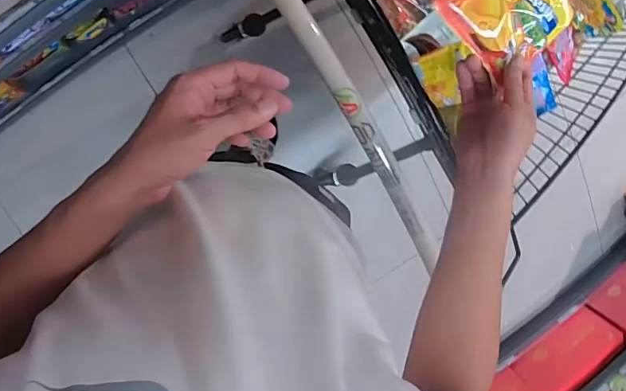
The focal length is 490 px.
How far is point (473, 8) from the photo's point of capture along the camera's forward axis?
0.423 metres

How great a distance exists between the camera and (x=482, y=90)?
0.466m

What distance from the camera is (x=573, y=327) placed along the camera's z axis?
58.67 inches

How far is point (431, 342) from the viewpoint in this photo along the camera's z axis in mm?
420

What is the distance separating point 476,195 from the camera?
429 millimetres

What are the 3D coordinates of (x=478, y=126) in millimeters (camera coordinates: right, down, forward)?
(159, -63, 444)

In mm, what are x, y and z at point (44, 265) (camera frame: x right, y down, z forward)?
(-188, 51, 307)

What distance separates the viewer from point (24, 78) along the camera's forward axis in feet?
3.425

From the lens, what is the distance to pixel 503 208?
42.8 centimetres

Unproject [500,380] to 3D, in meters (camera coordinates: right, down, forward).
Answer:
(0.652, 0.598, 1.469)

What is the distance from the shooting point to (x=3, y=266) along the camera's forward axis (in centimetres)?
30.8

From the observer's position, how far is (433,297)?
441mm
